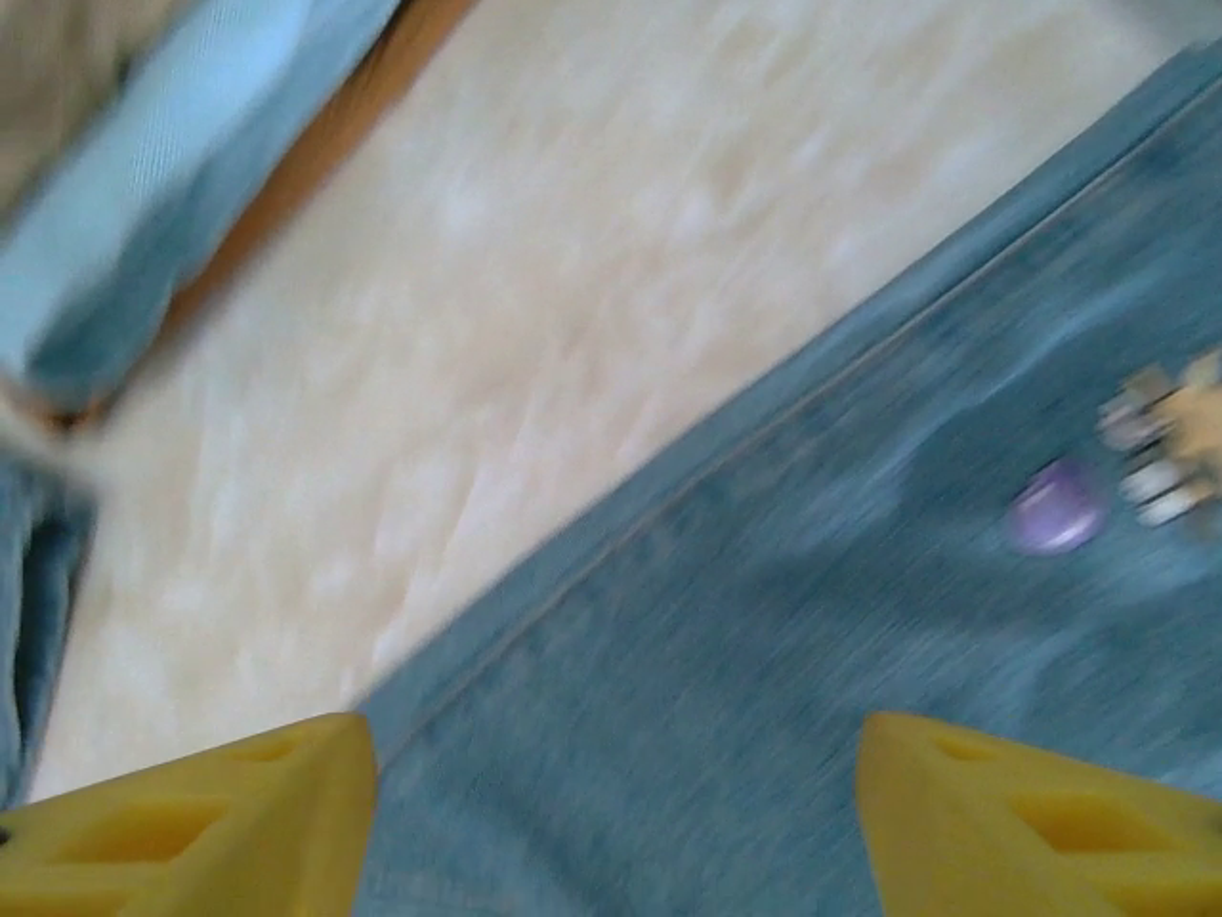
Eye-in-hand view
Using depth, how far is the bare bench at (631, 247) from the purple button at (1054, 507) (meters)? Somewhere around 0.15 m.
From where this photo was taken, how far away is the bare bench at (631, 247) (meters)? Roughly 0.24 m.
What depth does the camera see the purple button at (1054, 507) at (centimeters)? Close to 21 cm.
